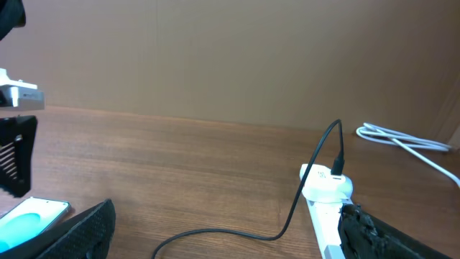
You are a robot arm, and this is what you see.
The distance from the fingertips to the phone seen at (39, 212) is 34 centimeters.
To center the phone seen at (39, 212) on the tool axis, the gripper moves 25 centimeters to the left and 16 centimeters down.
